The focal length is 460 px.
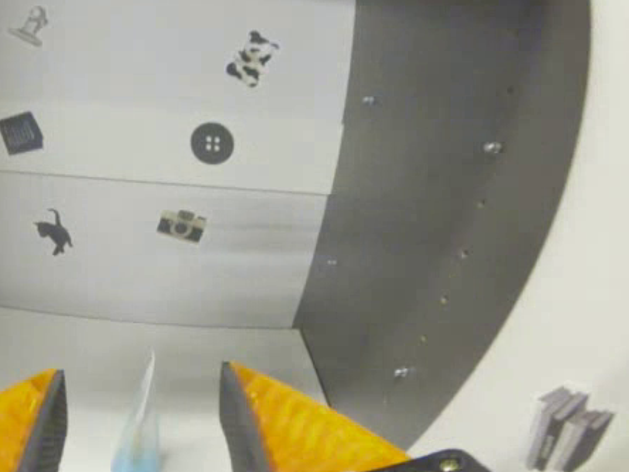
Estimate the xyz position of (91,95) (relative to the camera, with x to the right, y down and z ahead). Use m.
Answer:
(-0.211, -0.158, 0.393)

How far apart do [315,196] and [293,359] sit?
204 millimetres

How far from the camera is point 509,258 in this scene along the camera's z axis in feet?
0.743

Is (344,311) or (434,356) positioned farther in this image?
(344,311)

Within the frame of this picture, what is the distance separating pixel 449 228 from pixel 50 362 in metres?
0.377

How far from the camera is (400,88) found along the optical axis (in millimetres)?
353

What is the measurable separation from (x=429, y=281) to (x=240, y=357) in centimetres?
25.9

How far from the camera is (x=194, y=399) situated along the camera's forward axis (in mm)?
404

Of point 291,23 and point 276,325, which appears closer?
point 291,23

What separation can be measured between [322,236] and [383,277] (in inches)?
6.21

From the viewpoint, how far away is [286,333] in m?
0.546

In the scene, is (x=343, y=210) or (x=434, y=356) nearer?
(x=434, y=356)

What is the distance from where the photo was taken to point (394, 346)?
1.110 ft

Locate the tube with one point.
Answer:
(139, 445)

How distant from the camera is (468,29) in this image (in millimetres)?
255

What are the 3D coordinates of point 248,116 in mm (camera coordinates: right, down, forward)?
(-62, -136, 450)

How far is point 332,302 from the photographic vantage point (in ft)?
1.553

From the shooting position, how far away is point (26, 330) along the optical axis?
41.0 cm
